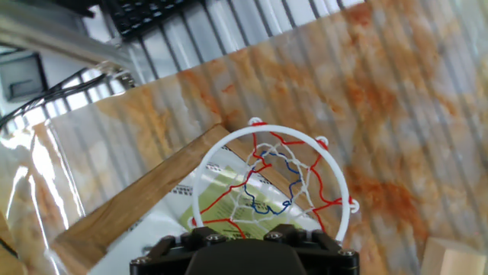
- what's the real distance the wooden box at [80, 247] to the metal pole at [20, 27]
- ~214 mm.
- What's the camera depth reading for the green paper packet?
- ~399 mm.
